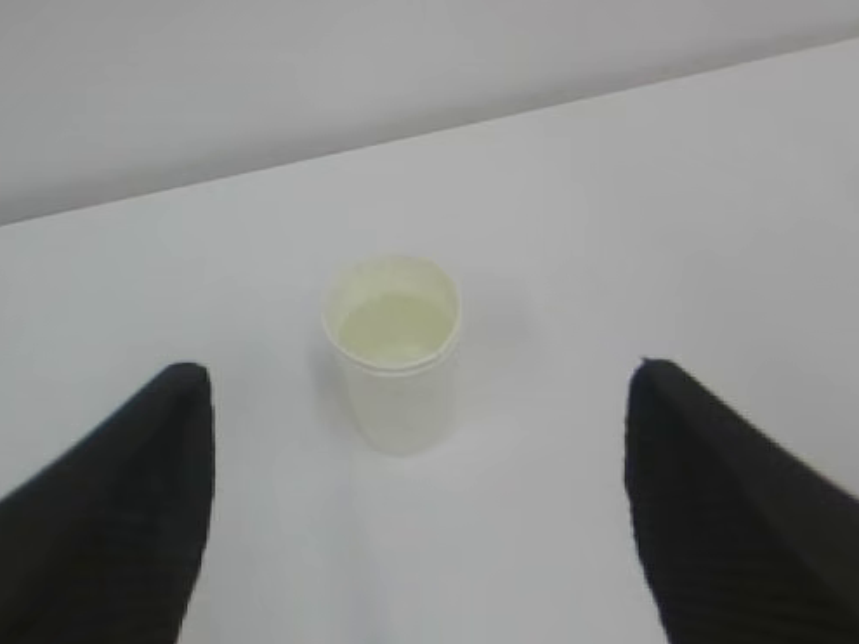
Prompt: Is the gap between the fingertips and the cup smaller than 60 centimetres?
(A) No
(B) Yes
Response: (B) Yes

